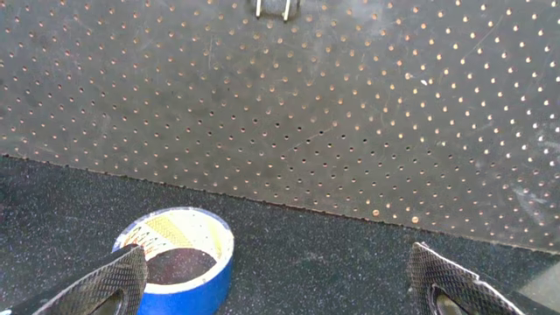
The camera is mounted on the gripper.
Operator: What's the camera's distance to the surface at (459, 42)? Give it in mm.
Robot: I'd estimate 292 mm.
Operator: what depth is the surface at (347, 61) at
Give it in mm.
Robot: Somewhere near 308 mm.
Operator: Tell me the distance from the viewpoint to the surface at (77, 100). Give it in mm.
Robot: The depth is 350 mm.
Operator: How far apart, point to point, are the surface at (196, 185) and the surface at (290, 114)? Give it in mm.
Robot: Estimated: 159 mm.
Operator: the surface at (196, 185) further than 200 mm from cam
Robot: Yep.
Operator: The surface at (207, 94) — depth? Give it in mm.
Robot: Depth: 337 mm.
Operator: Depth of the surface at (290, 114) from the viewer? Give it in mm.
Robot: That's 337 mm.
